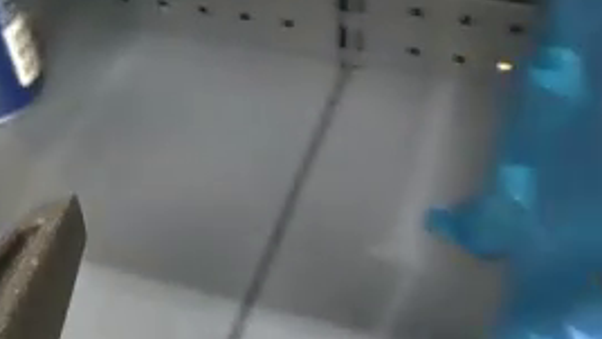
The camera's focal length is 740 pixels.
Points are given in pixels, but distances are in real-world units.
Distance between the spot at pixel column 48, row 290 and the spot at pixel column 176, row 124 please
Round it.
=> Roughly 12 inches.
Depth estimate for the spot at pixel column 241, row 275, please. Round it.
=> Estimated at 13 inches.
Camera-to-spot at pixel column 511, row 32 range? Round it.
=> Around 14 inches.
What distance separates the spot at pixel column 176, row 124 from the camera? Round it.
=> Somewhere near 16 inches.
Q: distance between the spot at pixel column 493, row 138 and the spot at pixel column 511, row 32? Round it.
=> Roughly 2 inches.
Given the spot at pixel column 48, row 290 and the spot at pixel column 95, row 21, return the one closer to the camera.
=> Going with the spot at pixel column 48, row 290.
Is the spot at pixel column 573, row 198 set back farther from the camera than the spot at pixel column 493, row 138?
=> No
